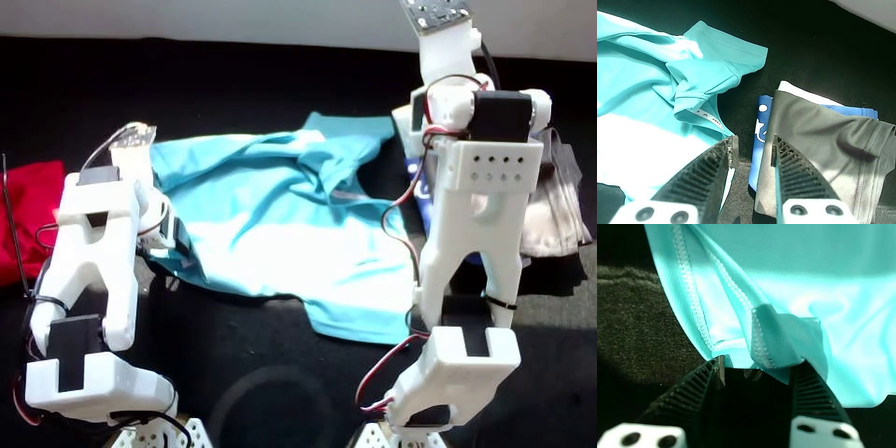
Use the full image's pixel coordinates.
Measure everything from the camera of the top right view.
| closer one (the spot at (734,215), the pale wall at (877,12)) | The spot at (734,215). |
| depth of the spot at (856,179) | 0.28 metres. |
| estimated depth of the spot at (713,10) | 0.33 metres. |
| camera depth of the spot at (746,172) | 0.31 metres. |
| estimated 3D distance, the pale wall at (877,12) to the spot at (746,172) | 0.34 metres. |
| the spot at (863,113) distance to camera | 0.29 metres. |
